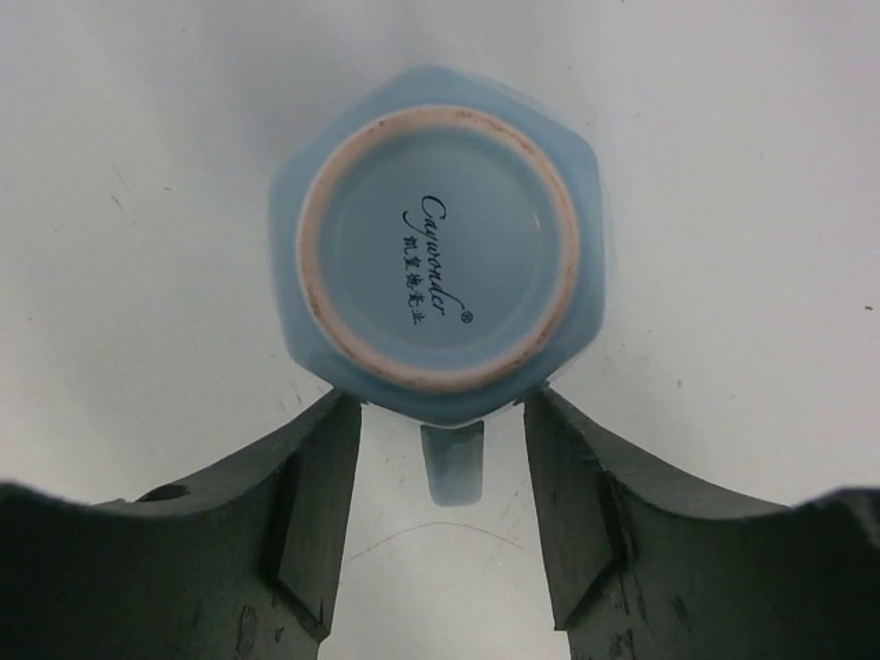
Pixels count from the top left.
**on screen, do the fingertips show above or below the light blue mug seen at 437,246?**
below

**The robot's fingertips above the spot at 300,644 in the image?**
yes

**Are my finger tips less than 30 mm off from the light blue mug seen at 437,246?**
no

